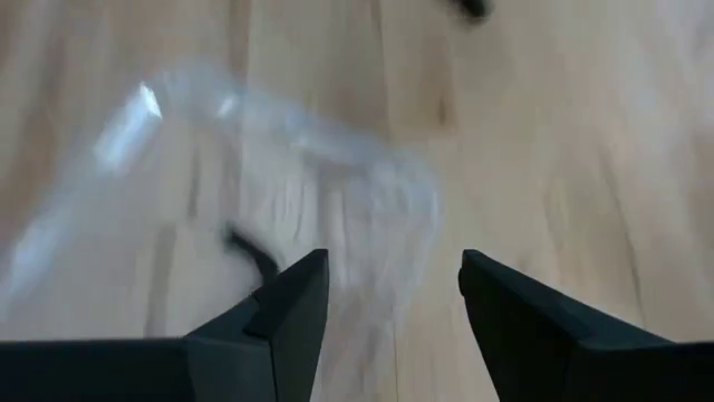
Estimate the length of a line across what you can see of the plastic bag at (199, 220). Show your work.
True span ≈ 21.0 cm
Edges: (49, 192), (424, 263)
Span in the image = √((424 - 49)² + (263 - 192)²) = 382 px
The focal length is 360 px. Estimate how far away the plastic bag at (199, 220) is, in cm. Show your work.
Depth = focal length · true span / span in the image = 360 · 21.0 / 382 = 19.8 cm
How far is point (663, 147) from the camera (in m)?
0.227
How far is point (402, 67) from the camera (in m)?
0.235
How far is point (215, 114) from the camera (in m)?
0.218
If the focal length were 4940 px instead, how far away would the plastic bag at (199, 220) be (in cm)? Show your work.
Depth = focal length · true span / span in the image = 4940 · 21.0 / 382 = 271.6 cm
